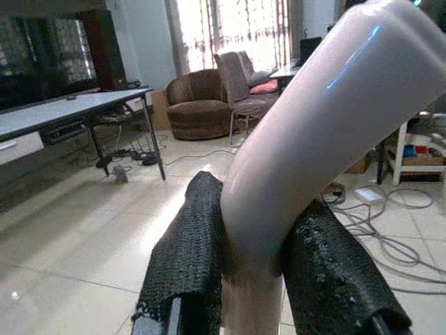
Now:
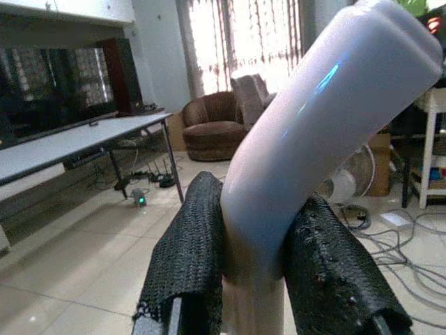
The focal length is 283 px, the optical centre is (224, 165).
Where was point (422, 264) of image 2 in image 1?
[389, 236]
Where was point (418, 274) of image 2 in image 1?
[384, 244]
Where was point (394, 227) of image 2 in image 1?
[366, 201]
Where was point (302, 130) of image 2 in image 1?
moved
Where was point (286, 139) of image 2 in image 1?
moved
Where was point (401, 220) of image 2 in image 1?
[374, 195]
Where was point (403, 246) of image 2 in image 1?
[374, 219]
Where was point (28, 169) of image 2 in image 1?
out of view
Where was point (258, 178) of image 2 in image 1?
moved
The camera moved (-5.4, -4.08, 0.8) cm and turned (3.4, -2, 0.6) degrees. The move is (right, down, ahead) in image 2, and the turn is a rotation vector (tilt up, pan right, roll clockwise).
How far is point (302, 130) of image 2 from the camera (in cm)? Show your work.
Same point in image 1: it moved, so can't triangulate
Estimated depth: about 6.6 cm
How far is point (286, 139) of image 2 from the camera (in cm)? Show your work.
Same point in image 1: it moved, so can't triangulate
Estimated depth: about 6.7 cm
